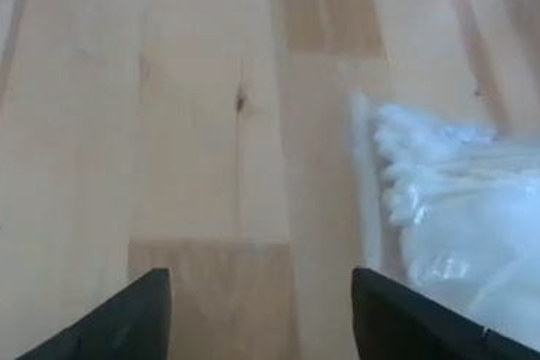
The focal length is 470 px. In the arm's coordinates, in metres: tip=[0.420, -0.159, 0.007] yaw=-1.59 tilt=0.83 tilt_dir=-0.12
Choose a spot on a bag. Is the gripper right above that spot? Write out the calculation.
Bag: pixel (526, 256)
Spot straight below the gripper: (255, 311)
Error right in the picture ≈ 0.060 m
Error up in the picture ≈ 0.007 m
Picture right, in the arm's axes = (cos(yaw), sin(yaw)) = (cos(-1.59), sin(-1.59)) = (-0.019, -1.000)
Picture up, in the arm's axes = (-sin(yaw), cos(yaw)) = (1.000, -0.019)
Move = error right × picture right + error up × picture up = 0.060 × (-0.019, -1.000) + 0.007 × (1.000, -0.019) = (0.006, -0.060) m
New position = tip + move = (0.420, -0.159) + (0.006, -0.060) = (0.426, -0.219) m
Length of the move = √(0.006² + (-0.060)²) = 0.060 m
Lined up (within 0.02 m)? 0.060 ≥ 0.02, so no
